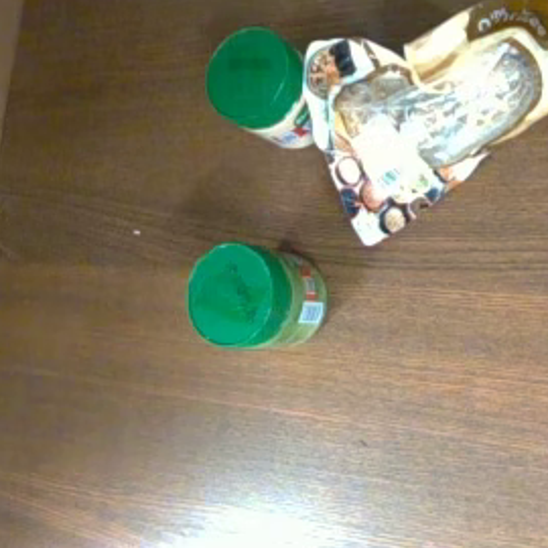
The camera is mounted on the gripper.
1. With the gripper opened to 40 mm, will the green-lidded jar at (256, 297) fit between the fingers? Reply YES or NO.
NO
2. Please, the length of the green-lidded jar at (256, 297), in mm? Digits only.
93
